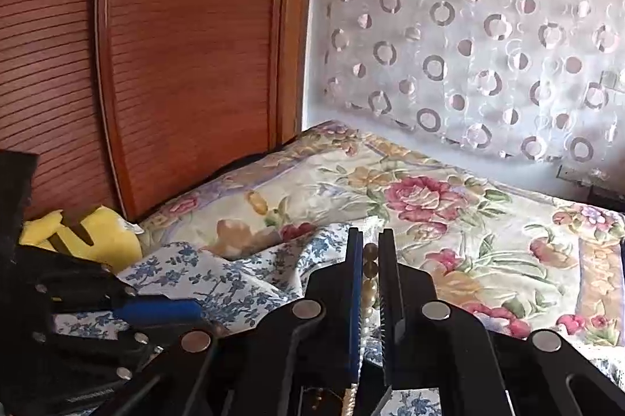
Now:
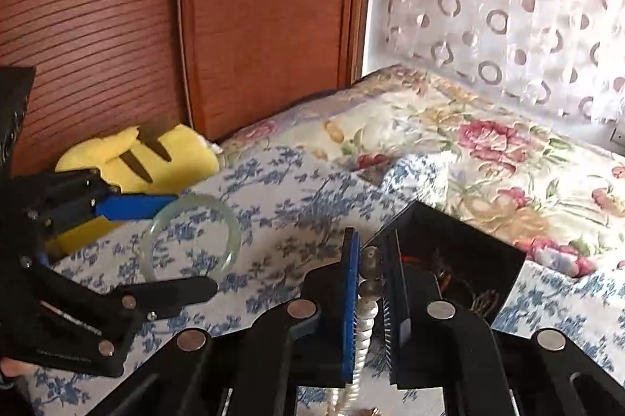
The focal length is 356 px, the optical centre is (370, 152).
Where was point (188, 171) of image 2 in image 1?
[110, 255]
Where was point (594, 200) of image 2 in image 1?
[532, 252]
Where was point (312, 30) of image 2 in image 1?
[237, 94]
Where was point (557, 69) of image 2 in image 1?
[497, 111]
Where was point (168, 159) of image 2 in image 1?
[90, 243]
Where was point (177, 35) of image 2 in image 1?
[100, 109]
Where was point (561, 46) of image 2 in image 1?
[500, 88]
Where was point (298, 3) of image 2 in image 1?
[221, 68]
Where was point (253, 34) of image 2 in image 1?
[176, 104]
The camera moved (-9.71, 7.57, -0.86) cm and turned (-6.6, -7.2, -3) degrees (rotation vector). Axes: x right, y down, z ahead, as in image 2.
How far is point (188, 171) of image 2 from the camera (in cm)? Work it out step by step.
Match in image 1: (110, 255)
Lens distortion: too large to triangulate
Depth by eye ~ 65.4 cm
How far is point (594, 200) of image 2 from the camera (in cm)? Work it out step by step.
Match in image 1: (532, 252)
Lens distortion: too large to triangulate
Depth by eye ~ 93.2 cm
